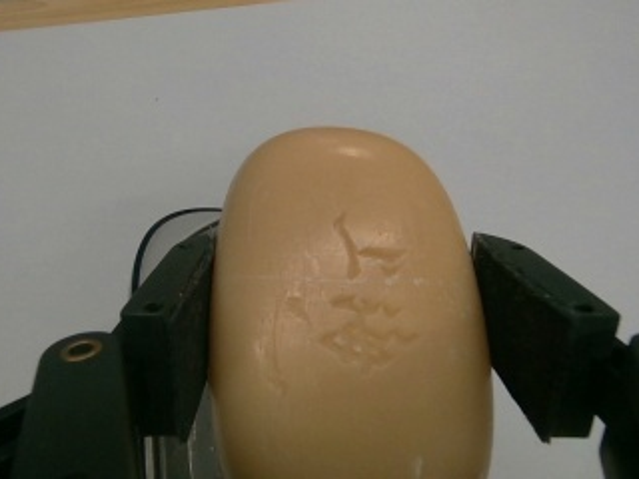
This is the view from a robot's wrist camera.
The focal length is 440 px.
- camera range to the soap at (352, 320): 77 mm
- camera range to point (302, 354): 74 mm
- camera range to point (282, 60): 290 mm
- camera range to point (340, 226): 84 mm
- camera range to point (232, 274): 82 mm
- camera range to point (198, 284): 79 mm
